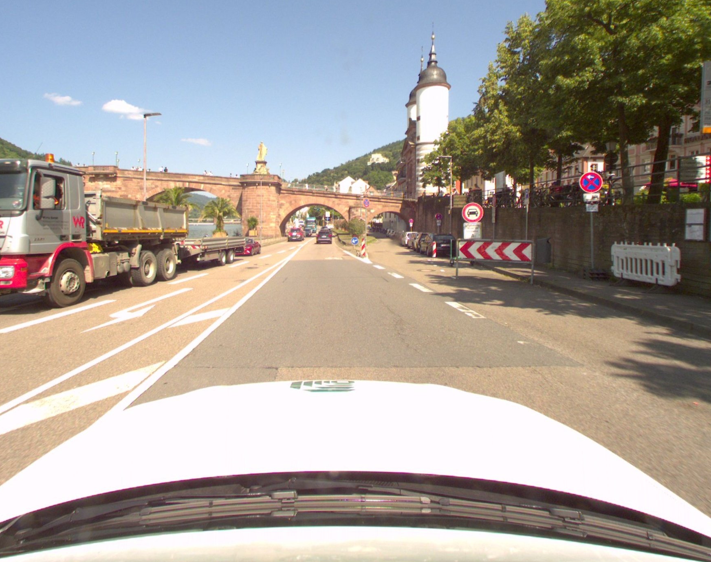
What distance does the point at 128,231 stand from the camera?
10.3 meters

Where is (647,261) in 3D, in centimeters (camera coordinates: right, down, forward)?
(665, -52, 985)

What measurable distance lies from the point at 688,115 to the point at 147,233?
5262cm

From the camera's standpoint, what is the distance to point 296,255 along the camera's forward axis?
26308 mm

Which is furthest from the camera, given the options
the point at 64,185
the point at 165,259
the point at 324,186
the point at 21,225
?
the point at 324,186

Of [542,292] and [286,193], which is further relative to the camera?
[286,193]

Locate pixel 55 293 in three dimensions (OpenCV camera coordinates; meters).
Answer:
(-6.31, 0.28, 7.79)

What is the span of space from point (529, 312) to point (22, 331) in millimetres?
8712

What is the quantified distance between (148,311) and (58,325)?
1.50 m

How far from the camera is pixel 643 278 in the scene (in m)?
9.93

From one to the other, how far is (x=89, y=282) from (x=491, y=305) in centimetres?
907

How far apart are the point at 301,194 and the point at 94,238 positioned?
5599cm

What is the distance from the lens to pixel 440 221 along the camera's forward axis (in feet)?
124

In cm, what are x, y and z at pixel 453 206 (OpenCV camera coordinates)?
(809, -632, 3376)

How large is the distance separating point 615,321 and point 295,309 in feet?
18.1

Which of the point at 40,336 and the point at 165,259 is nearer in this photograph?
the point at 40,336

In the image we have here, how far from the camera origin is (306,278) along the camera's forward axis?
1317 cm

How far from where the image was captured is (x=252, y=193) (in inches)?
2288

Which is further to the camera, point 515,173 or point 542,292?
point 515,173

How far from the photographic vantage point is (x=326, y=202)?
63850 mm

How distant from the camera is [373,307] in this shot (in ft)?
26.7

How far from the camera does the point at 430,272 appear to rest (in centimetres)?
1493

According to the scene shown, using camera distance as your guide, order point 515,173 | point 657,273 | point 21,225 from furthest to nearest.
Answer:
1. point 515,173
2. point 657,273
3. point 21,225
